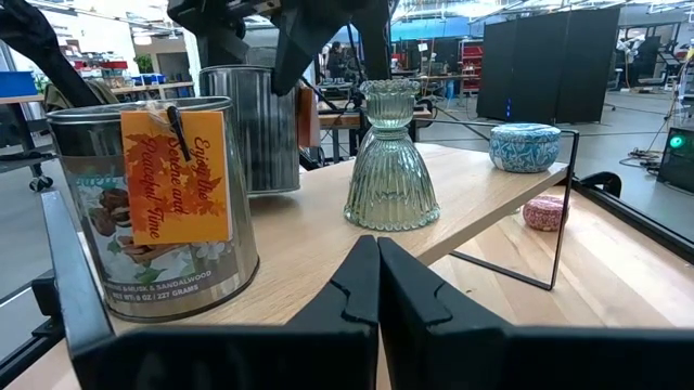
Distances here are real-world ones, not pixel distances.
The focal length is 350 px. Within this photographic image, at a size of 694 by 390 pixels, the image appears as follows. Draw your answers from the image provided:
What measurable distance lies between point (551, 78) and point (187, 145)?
205.12 inches

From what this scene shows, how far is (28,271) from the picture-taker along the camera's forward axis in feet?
6.49

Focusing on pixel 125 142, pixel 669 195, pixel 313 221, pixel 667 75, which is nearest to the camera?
pixel 125 142

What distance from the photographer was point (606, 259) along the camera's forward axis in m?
0.45

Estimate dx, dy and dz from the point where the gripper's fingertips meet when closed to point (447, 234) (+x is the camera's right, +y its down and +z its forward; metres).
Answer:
(0.054, 0.006, 0.114)

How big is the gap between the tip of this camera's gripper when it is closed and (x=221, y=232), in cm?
6.4

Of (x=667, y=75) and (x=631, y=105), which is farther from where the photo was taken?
(x=631, y=105)

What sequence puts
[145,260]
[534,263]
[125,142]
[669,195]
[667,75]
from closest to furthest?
[125,142], [145,260], [534,263], [669,195], [667,75]

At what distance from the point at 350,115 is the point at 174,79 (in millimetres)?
2863

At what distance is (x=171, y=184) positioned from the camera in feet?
0.42

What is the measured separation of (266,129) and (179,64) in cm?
430.7

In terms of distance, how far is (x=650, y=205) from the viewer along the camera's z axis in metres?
2.85

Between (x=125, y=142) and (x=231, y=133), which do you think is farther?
(x=231, y=133)

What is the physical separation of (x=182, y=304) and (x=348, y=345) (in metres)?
0.14

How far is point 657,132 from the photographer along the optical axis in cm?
455.4

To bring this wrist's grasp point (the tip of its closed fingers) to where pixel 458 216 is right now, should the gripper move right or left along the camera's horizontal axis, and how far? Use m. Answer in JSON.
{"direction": "right", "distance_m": 0.069}

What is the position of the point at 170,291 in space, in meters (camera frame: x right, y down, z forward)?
(-0.075, 0.041, 0.150)

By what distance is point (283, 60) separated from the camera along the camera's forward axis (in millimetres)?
255

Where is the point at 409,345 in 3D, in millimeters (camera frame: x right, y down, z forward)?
(13, 30, 70)

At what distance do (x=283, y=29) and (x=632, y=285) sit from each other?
1.507 feet

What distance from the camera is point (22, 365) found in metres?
0.32

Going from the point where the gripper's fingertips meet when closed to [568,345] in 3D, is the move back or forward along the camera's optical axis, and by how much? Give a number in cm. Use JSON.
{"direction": "back", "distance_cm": 7.5}

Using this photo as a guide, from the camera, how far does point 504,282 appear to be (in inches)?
16.62

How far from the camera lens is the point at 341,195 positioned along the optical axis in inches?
11.97

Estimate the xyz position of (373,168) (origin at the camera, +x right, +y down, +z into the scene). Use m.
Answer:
(0.019, -0.018, 0.241)

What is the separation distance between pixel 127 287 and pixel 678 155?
14.716 feet

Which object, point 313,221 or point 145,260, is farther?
point 313,221
